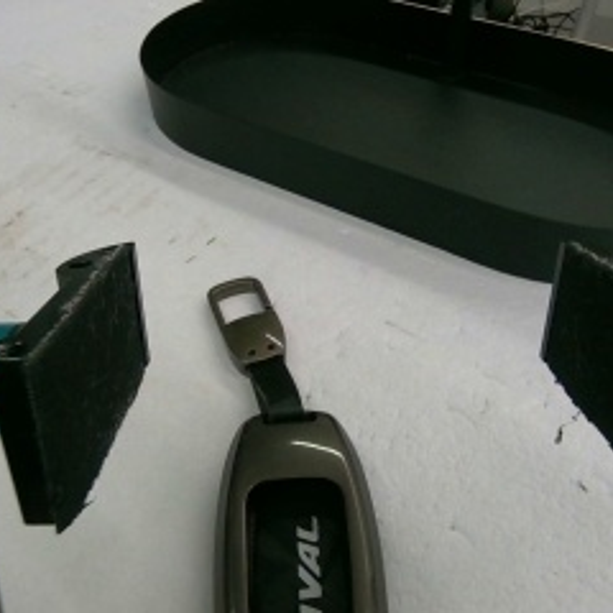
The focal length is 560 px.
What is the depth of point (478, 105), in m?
0.309
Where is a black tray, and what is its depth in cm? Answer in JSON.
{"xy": [494, 136], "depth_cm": 28.8}
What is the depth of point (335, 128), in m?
0.293
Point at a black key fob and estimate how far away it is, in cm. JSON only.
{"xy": [300, 542], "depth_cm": 14.1}
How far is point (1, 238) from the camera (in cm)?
23.3
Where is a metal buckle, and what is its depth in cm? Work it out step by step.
Pixel: (254, 335)
Edge pixels: (222, 334), (273, 309)
Size in pixels = √((273 - 222)² + (334 - 309)²) = 57 px
True size ≈ 2.0 cm
Depth = focal length · true size / size in pixels = 560 · 2.0 / 57 = 19.6 cm
